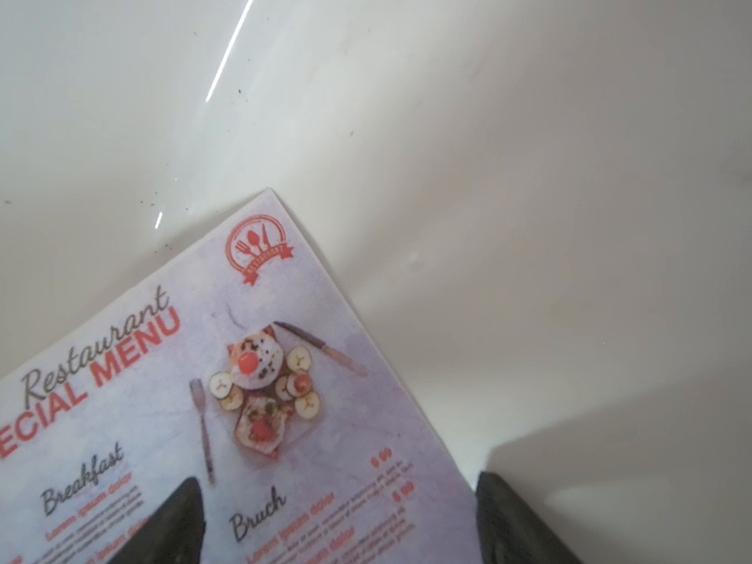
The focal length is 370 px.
To center on the lilac SPECIAL MENU sheet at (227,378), the arm must translate left.
Per the wrist feed, pointing the jaws at the lilac SPECIAL MENU sheet needs a move up.
The camera is separated from the lilac SPECIAL MENU sheet by 112 mm.
